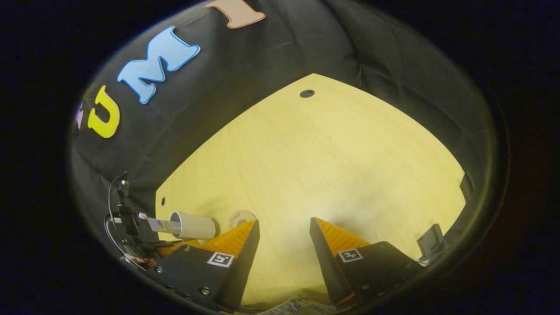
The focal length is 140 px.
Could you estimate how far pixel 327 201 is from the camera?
0.793 ft

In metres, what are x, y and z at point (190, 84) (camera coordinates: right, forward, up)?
(-0.310, 0.357, 0.352)

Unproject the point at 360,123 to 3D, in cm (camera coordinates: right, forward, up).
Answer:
(19.6, 27.8, 12.6)

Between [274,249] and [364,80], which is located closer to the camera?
[274,249]

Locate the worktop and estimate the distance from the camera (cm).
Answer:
(328, 153), 28.5 cm

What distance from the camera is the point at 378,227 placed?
0.177 m

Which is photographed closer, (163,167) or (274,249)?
(274,249)

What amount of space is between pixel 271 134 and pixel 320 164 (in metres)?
0.185

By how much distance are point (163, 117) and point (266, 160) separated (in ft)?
1.621

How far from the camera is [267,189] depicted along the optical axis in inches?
12.11

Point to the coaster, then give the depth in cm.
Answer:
(240, 218), 29.1 cm

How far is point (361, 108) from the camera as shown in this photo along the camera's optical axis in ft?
0.963

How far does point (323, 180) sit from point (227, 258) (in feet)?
0.764

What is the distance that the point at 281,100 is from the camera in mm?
465

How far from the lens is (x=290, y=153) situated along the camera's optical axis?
1.087 ft

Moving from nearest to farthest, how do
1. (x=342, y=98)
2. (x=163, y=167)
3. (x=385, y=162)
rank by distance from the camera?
(x=385, y=162) < (x=342, y=98) < (x=163, y=167)

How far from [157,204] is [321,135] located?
0.904 m

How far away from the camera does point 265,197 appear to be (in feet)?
0.982

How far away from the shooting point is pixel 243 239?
103 millimetres
